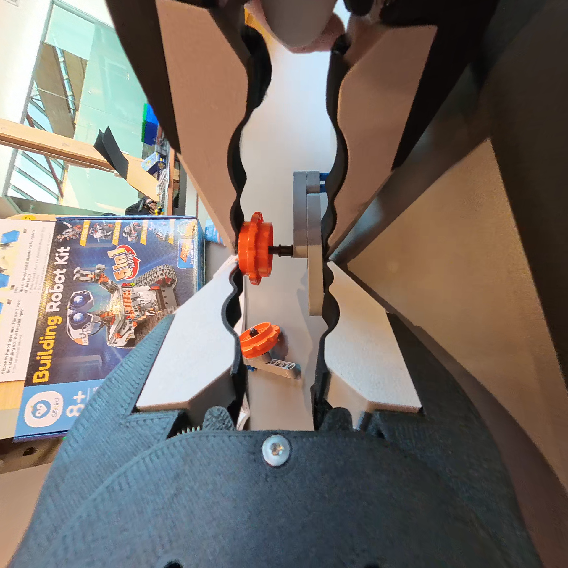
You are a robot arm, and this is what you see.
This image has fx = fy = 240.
**Question:** Which is the closer of the two, the surface at x=279, y=90 or the surface at x=535, y=77?
**Answer:** The surface at x=535, y=77.

**Question:** What's the depth to the surface at x=75, y=379 (mm)?
**Answer:** 325 millimetres.

**Question:** The surface at x=189, y=129 — depth (mm)?
**Answer:** 84 millimetres.

